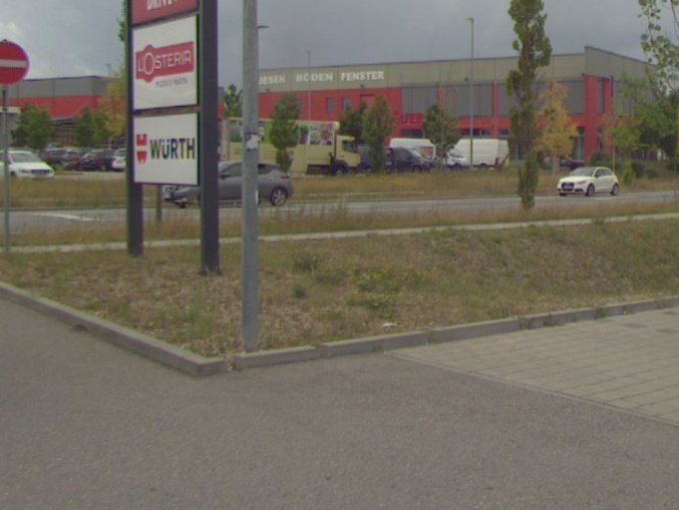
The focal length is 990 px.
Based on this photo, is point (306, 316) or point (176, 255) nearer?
point (306, 316)

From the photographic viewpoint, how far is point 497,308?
31.7 ft

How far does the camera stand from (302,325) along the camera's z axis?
29.0ft

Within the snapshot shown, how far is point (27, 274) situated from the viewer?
12.3 meters

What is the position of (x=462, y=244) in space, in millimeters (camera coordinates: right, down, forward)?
(2278, -196, 18264)

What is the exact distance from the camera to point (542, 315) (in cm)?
904

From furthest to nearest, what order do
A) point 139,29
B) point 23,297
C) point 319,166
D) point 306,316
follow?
1. point 319,166
2. point 139,29
3. point 23,297
4. point 306,316

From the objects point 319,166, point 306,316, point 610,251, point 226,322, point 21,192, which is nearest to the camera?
point 226,322

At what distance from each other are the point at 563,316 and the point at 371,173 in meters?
43.5

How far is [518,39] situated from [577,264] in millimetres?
9983

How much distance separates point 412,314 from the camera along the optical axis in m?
9.52

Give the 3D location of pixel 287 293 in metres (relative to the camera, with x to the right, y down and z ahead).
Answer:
(-0.52, 0.38, 10.78)

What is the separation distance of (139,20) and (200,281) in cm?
421

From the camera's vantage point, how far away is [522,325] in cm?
886

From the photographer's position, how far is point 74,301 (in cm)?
1037

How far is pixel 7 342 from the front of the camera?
8.26 m

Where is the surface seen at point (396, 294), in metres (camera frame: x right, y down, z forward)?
(0.59, 0.39, 10.03)

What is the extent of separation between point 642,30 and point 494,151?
182 feet

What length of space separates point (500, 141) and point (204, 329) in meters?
65.2

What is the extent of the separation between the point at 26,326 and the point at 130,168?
17.6ft

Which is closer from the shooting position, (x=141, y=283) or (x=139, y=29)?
(x=141, y=283)

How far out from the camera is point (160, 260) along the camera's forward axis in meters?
13.3

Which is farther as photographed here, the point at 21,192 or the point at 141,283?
the point at 21,192
